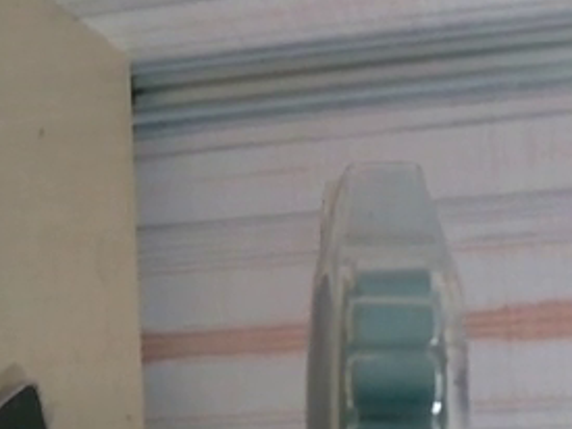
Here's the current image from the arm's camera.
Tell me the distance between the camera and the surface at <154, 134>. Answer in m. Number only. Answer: 0.847
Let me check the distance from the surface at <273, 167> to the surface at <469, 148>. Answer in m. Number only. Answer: 0.192
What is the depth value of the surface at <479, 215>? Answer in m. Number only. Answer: 0.760
